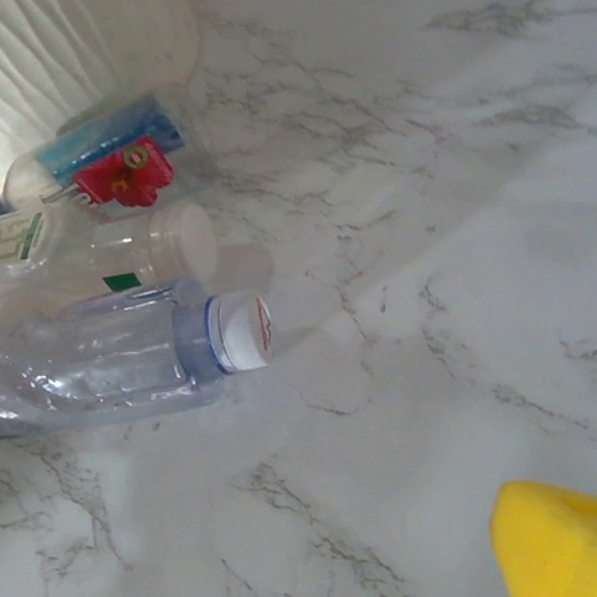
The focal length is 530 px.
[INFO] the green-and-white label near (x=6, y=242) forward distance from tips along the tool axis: 18.4 cm.
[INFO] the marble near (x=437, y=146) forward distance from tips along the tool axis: 19.9 cm.
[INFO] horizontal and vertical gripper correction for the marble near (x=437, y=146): 9.9 cm to the right, 3.5 cm up.
